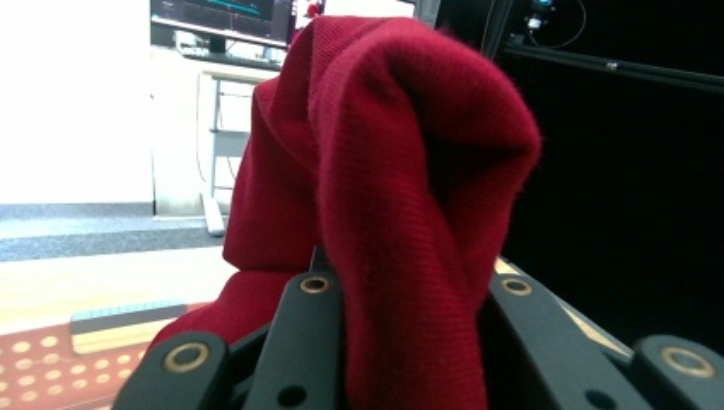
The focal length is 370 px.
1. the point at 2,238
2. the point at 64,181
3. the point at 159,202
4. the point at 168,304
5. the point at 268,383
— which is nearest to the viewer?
the point at 268,383

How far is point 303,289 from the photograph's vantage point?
78 mm

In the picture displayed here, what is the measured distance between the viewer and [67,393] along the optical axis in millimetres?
293

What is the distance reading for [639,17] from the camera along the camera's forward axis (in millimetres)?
1085

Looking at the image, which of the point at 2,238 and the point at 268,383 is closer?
the point at 268,383

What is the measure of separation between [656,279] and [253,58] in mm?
1829

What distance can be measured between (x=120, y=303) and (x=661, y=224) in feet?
4.261

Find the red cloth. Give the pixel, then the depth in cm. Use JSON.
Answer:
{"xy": [385, 171], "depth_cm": 5.3}

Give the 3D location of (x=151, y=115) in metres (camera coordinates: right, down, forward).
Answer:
(-0.961, -0.410, 1.678)

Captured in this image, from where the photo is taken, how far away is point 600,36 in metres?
1.180

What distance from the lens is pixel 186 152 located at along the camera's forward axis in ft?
6.202

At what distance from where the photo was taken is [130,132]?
166.3 cm

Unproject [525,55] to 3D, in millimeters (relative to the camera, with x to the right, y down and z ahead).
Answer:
(617, -568, 1397)

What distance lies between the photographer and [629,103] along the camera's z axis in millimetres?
1110

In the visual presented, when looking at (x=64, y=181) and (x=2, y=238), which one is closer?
(x=2, y=238)

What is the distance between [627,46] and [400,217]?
1412 mm

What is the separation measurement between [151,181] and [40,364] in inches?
68.23

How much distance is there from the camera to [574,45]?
4.098ft
